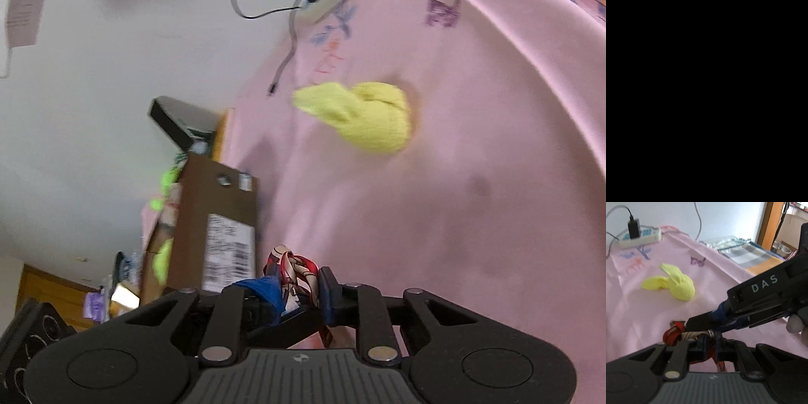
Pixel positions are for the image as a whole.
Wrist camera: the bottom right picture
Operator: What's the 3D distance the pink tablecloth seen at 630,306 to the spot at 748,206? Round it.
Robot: about 108 centimetres
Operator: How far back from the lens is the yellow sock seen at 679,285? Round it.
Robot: about 26 centimetres
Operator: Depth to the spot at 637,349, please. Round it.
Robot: about 21 centimetres
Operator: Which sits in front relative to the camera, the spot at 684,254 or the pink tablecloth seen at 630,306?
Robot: the pink tablecloth seen at 630,306
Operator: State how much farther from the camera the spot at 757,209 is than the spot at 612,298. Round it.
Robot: about 71 centimetres
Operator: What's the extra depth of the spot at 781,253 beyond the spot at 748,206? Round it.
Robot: about 75 centimetres
